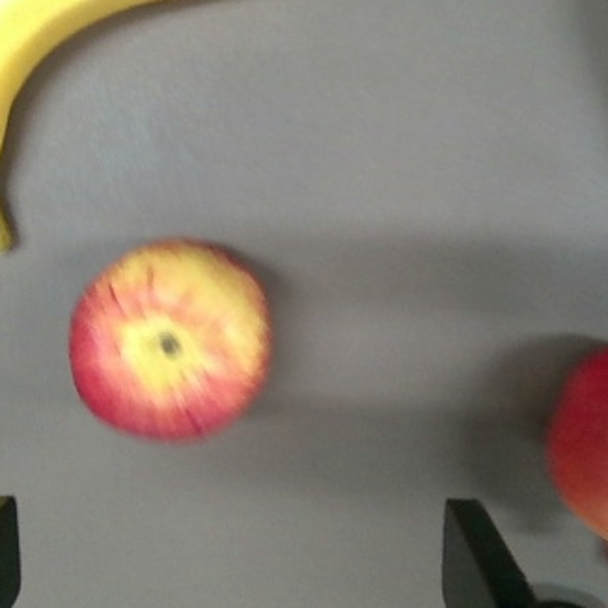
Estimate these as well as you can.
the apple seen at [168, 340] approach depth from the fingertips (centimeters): 8.3
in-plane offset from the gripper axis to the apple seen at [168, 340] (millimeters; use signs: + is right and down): [-26, -30]
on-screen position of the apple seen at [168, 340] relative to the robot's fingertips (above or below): above
